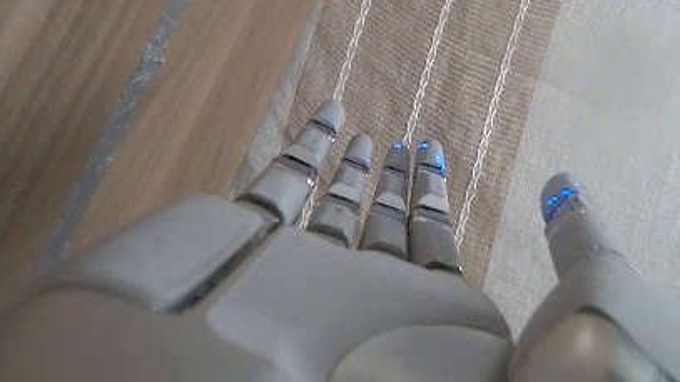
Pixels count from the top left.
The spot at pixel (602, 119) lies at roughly 47 cm from the camera.
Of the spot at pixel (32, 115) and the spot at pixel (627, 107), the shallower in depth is the spot at pixel (32, 115).
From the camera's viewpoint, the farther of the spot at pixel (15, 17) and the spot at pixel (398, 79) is the spot at pixel (398, 79).
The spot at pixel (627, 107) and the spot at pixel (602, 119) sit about 4 cm from each other.
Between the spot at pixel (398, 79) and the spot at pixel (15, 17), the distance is 38 cm.
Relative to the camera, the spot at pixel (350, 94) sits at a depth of 50 cm.
